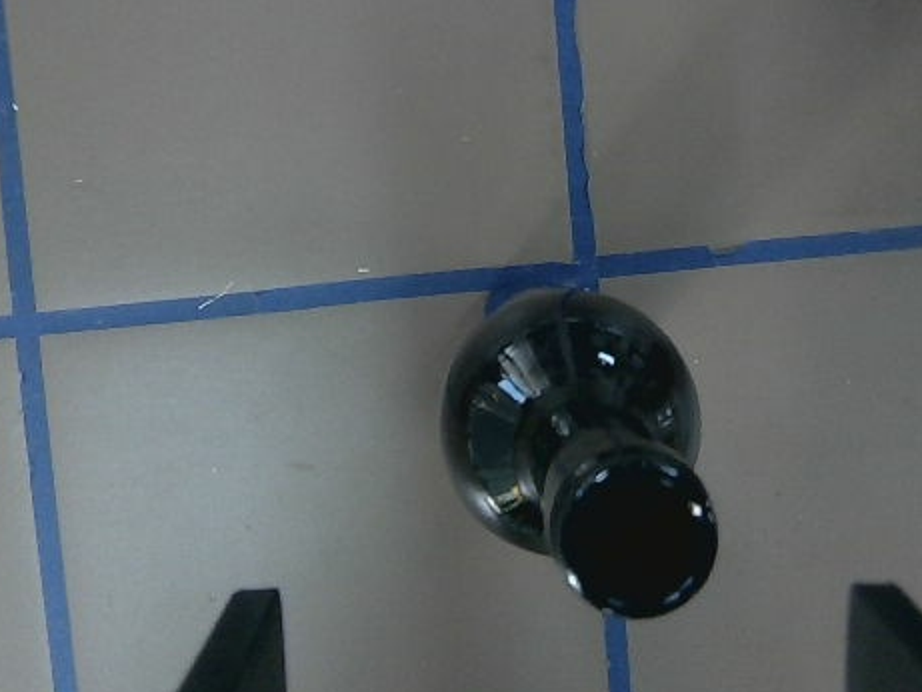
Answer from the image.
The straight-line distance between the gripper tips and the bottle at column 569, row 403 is 2.6 in.
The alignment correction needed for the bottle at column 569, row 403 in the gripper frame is 0.3 in right and 0.8 in up.
